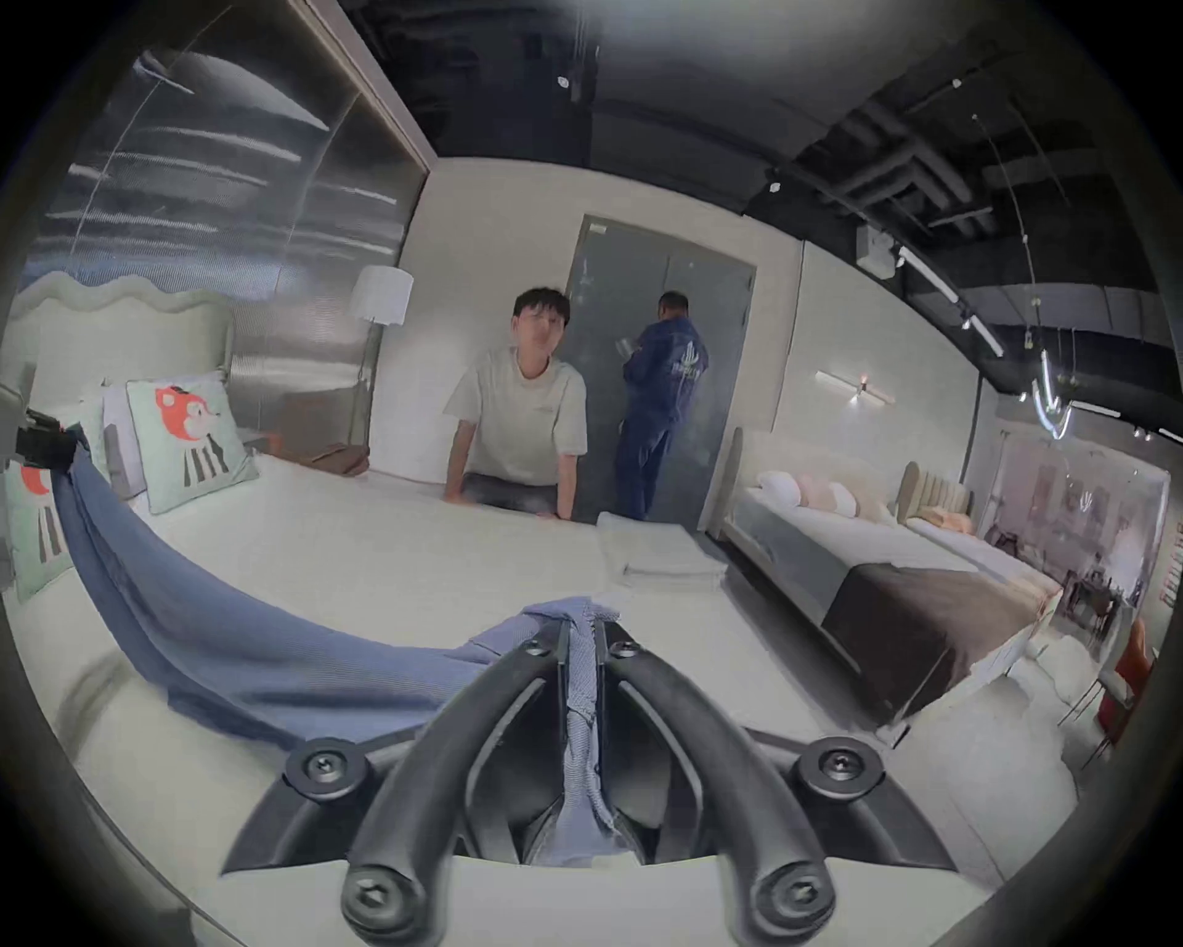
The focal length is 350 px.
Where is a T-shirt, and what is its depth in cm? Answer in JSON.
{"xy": [527, 422], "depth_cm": 117.5}
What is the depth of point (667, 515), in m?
2.801
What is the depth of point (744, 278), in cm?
237.0
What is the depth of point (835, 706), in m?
0.970
